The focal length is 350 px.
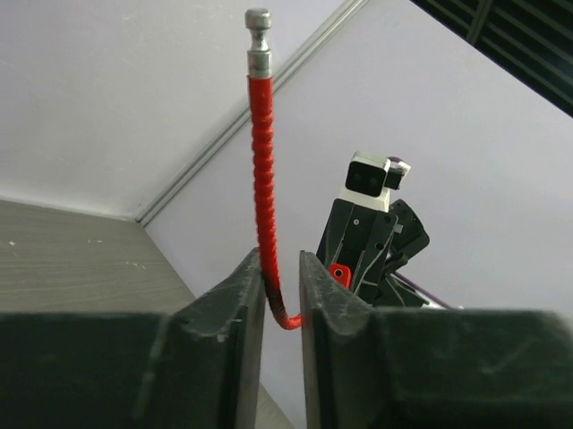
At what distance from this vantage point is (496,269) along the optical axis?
0.773 meters

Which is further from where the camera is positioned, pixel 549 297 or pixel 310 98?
pixel 310 98

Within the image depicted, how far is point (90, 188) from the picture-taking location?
2.533 feet

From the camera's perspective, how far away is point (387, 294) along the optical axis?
42.8 centimetres

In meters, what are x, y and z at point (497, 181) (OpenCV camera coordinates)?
(0.480, -0.078, 0.794)

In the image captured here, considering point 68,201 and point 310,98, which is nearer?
point 68,201

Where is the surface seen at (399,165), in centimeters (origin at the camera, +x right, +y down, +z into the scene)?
(12.3, -5.5, 38.3)

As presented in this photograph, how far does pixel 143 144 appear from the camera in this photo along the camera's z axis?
2.591ft

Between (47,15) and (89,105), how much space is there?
0.547 ft

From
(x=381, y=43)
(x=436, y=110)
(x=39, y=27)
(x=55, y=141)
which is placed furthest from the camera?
(x=381, y=43)

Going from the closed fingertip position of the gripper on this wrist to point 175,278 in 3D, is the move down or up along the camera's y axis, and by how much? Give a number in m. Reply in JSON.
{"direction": "down", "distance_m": 0.139}

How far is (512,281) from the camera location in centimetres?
76.2

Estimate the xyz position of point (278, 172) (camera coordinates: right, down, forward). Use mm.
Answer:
(-20, -116, 927)

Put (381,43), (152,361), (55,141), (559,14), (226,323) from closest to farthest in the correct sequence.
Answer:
(152,361)
(226,323)
(55,141)
(381,43)
(559,14)

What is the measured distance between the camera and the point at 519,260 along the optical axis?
0.764 m

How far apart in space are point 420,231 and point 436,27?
2.253ft

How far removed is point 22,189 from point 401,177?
67.3 centimetres

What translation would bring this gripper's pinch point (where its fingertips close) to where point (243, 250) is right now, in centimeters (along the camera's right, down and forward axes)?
(-11.0, 7.4, 77.3)

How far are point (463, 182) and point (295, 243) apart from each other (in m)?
0.422

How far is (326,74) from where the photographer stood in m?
0.927

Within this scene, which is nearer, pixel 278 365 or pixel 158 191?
pixel 278 365

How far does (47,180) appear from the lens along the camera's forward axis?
678mm

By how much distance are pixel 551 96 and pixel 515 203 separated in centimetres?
244.6

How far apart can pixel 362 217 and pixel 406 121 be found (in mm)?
579

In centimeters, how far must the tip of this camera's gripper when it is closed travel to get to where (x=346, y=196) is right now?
25.6

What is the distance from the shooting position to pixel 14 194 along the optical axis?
639 millimetres

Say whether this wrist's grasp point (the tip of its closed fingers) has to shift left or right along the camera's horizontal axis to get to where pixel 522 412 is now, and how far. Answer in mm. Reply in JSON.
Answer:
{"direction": "right", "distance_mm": 22}
